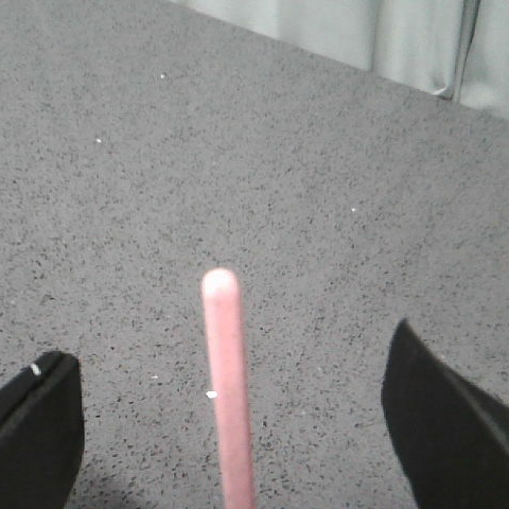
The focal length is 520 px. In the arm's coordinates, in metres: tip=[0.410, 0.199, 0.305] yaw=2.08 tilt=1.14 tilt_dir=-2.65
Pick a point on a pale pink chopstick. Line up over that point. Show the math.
Pale pink chopstick: pixel (221, 294)
Spot straight below the gripper: (232, 385)
Gap right in the image: about -0.003 m
Gap up in the image: about 0.004 m
Image right, in the arm's axes = (cos(yaw), sin(yaw)) = (cos(2.08), sin(2.08)) = (-0.487, 0.873)
Image up, in the arm's axes = (-sin(yaw), cos(yaw)) = (-0.873, -0.487)
Move = gap right * image right + gap up * image up = -0.003 * (-0.487, 0.873) + 0.004 * (-0.873, -0.487) = (-0.002, -0.005) m
New position = tip + move = (0.410, 0.199) + (-0.002, -0.005) = (0.408, 0.194) m
Distance to move = sqrt((-0.002)^2 + (-0.005)^2) = 0.005 m
Lined up before the move (within 0.02 m)? 0.005 < 0.02, so yes
